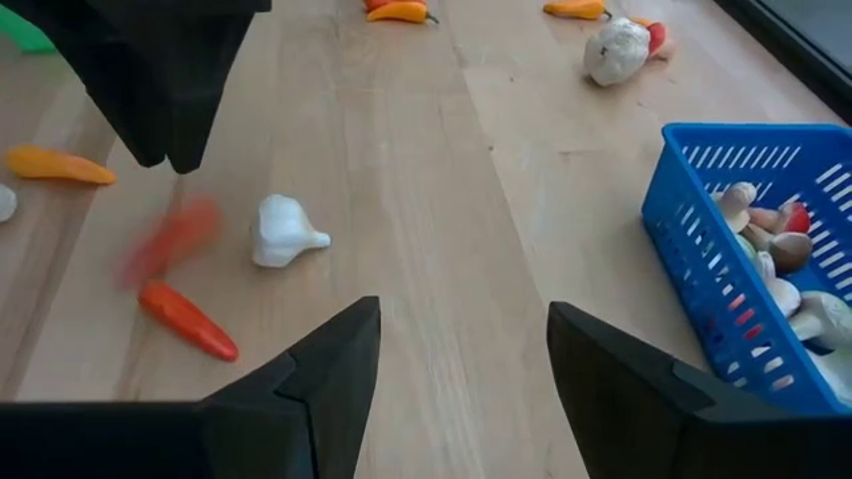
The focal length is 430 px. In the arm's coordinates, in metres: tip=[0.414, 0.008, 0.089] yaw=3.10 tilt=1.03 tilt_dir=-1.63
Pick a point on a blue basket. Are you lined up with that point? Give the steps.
Blue basket: at (791, 159)
Where the gripper would land, going straight down: (447, 422)
Error right in the picture ≈ 0.200 m
Error up in the picture ≈ 0.136 m
Picture right, in the arm's axes = (cos(yaw), sin(yaw)) = (cos(3.10), sin(3.10)) = (-0.999, 0.042)
Picture up, in the arm's axes = (-sin(yaw), cos(yaw)) = (-0.042, -0.999)
Move = error right * picture right + error up * picture up = 0.200 * (-0.999, 0.042) + 0.136 * (-0.042, -0.999) = (-0.206, -0.127) m
New position = tip + move = (0.414, 0.008) + (-0.206, -0.127) = (0.208, -0.119) m
Distance to move = sqrt((-0.206)^2 + (-0.127)^2) = 0.242 m
Lined up (within 0.02 m)? 0.242 >= 0.02, so no
